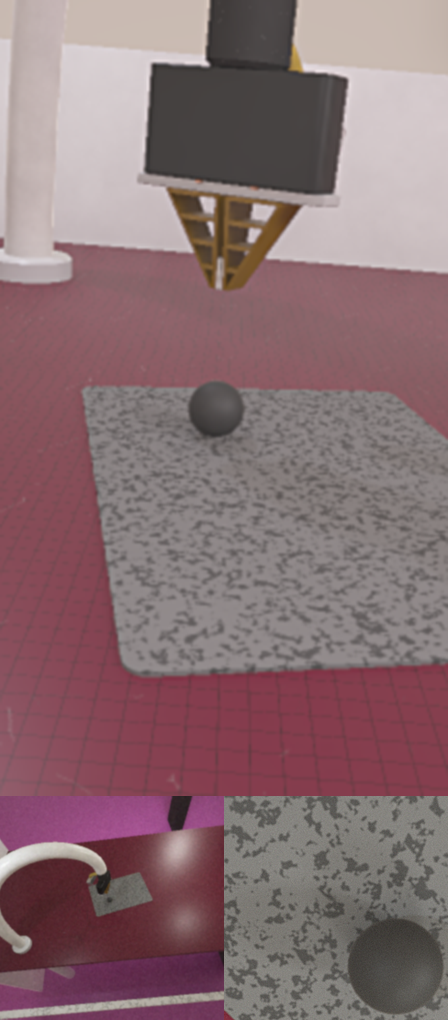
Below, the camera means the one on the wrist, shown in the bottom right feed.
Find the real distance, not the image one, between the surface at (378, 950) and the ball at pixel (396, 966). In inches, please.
0.3 in

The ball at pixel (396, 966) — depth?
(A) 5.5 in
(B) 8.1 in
(A) 5.5 in

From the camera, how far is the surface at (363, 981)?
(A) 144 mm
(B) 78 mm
(A) 144 mm

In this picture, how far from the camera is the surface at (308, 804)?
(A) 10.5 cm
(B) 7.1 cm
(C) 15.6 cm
(C) 15.6 cm

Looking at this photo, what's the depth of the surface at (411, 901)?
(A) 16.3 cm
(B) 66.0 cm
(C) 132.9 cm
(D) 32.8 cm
(A) 16.3 cm

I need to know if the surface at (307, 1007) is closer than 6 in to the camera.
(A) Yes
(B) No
(B) No

